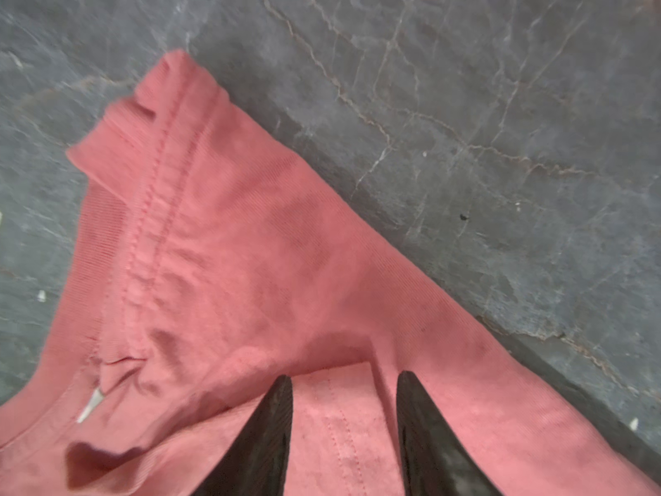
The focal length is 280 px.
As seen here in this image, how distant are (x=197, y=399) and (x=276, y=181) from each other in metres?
0.08

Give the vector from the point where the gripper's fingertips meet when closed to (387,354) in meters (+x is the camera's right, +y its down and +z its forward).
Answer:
(0.017, -0.011, 0.006)

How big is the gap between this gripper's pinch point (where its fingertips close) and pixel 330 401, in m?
0.01

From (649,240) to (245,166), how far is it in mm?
146

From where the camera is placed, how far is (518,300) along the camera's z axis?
0.10 meters

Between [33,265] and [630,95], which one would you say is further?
[33,265]

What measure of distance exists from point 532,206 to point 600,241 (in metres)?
0.03

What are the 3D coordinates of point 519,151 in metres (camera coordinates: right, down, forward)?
(0.069, -0.033, 0.096)

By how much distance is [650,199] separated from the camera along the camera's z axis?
0.309 ft

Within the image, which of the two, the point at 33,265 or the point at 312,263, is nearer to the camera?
the point at 312,263

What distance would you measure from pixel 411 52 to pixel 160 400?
14.6cm

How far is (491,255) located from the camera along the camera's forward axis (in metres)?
0.10

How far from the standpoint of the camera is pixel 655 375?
0.340ft

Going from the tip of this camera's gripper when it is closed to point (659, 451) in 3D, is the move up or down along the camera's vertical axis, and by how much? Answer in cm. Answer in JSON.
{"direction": "down", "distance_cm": 3.0}

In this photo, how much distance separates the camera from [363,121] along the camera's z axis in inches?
3.90

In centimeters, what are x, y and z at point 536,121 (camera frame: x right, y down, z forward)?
(7.4, -4.2, 9.4)

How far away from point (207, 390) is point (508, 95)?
147 millimetres

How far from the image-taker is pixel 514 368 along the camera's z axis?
0.10 meters

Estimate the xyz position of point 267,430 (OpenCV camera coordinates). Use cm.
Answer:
(-1.5, 4.2, 7.2)

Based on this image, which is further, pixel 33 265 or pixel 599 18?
pixel 33 265

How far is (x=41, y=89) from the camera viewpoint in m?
0.11

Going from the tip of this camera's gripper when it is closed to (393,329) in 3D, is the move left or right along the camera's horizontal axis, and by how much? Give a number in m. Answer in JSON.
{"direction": "right", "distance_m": 0.019}

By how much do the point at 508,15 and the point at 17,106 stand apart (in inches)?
7.21

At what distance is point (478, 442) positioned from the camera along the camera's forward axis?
106 mm

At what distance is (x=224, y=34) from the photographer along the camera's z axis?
9.9 cm
